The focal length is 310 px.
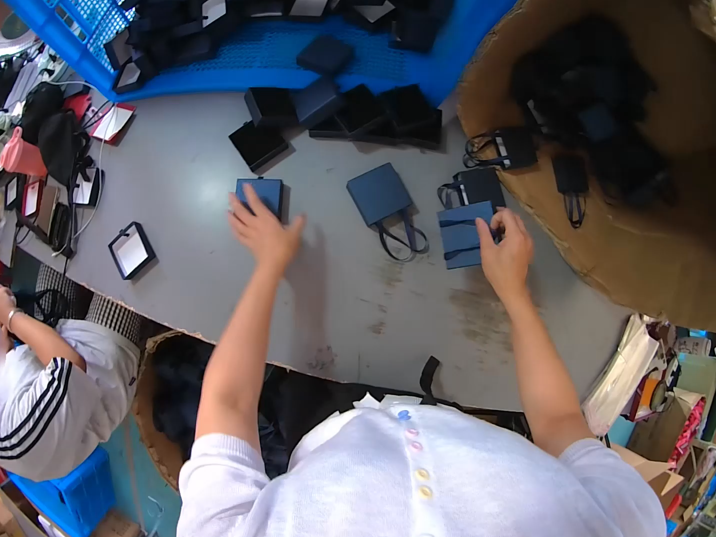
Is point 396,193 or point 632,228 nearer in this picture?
point 396,193

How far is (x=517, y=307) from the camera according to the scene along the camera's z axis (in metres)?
0.37

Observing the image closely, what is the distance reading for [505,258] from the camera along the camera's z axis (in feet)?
1.25

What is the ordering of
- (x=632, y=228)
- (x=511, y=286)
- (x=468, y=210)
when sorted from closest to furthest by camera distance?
(x=511, y=286)
(x=468, y=210)
(x=632, y=228)

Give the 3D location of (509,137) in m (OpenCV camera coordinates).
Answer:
(0.332, -0.290, 0.579)

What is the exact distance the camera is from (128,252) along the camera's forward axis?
0.51m

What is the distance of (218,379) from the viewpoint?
13.19 inches

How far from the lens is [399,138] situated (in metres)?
0.56

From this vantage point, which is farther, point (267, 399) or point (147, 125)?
point (267, 399)

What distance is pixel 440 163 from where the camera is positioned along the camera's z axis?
0.60 metres

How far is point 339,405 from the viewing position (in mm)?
441

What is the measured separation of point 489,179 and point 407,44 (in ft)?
1.22

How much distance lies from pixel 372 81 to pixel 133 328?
0.87m

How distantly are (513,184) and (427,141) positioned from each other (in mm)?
228

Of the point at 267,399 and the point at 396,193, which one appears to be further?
the point at 267,399

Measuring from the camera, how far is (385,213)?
1.825 ft

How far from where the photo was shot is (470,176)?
0.58 m

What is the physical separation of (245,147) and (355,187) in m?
0.23

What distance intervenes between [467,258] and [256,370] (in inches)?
13.55

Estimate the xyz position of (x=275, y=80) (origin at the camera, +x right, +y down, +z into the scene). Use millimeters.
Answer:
(-170, -378, 528)

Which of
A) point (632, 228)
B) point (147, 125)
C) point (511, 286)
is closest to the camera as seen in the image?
point (511, 286)

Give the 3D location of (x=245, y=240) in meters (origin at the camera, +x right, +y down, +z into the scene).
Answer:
(-0.183, -0.045, 0.478)

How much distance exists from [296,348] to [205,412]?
26.7 cm
